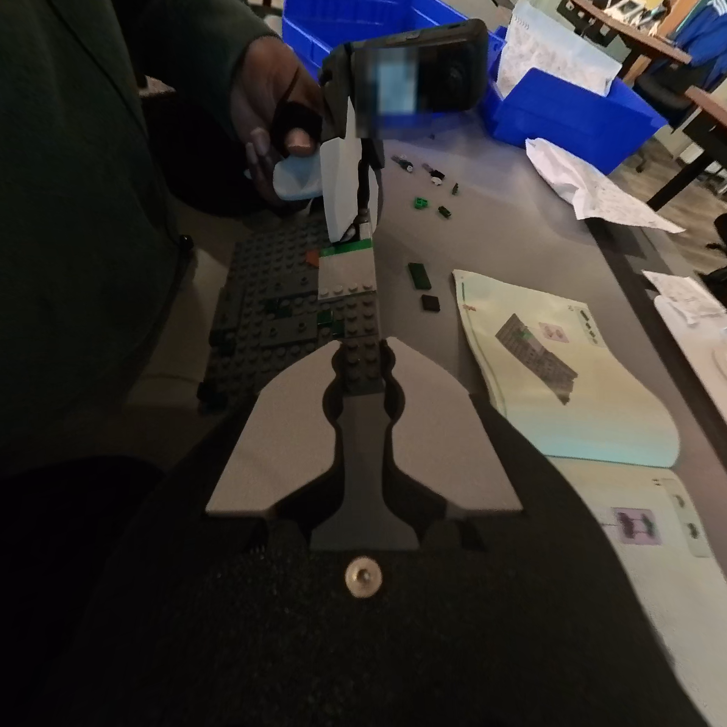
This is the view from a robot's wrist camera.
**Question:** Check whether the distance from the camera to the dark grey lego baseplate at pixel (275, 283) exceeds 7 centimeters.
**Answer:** Yes.

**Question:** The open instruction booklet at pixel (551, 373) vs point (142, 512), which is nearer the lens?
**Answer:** point (142, 512)

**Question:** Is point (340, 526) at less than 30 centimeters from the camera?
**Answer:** Yes.

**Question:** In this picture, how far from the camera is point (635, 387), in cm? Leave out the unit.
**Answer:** 28.2

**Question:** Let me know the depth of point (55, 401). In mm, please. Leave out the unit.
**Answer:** 156

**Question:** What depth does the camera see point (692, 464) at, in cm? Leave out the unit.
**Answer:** 27.5

